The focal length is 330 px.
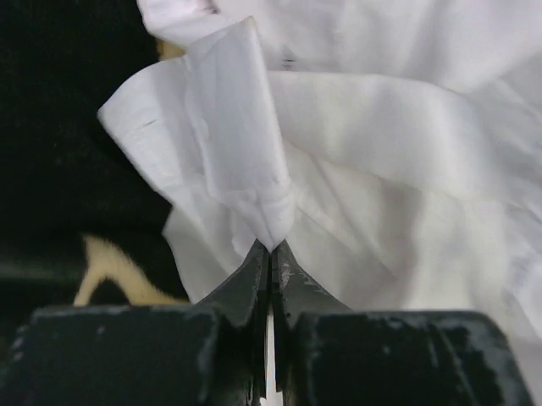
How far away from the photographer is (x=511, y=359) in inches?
1.22

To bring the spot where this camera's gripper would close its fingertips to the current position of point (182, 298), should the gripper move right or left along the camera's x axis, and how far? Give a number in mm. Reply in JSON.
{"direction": "left", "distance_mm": 48}

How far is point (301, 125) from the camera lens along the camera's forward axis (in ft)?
0.54

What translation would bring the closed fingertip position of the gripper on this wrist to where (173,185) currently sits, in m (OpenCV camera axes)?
(-0.049, -0.028, 0.016)

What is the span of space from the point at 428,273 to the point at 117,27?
192mm

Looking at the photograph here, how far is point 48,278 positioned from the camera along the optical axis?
14.0cm

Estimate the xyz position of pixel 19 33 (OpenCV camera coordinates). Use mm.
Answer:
(-100, -66, 127)

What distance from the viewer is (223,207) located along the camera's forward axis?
0.17 meters

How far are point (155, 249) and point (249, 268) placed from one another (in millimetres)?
85

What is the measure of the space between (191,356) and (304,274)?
0.233 feet

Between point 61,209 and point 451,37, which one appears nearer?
point 61,209

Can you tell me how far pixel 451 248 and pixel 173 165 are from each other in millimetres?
139

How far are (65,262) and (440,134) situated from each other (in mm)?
171

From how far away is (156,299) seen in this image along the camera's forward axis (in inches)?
6.53

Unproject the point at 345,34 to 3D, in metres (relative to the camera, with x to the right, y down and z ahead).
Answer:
(0.042, -0.102, 0.199)

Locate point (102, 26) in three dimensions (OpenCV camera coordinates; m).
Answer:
(-0.083, -0.084, 0.156)

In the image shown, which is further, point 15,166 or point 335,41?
point 335,41

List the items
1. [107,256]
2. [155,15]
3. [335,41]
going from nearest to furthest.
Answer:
[107,256]
[155,15]
[335,41]

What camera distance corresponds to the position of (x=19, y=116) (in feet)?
0.40

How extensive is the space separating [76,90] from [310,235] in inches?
5.14

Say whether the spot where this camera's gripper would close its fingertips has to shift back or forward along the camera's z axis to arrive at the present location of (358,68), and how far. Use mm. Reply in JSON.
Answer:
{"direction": "forward", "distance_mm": 54}

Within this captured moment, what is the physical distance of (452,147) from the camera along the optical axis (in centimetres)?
14.5

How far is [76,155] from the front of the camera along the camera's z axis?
0.14m

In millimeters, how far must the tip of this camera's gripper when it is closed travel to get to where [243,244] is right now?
23

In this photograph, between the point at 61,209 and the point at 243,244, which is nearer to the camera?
the point at 61,209

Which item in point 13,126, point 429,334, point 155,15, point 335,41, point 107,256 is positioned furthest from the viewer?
point 335,41

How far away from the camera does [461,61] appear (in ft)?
0.60
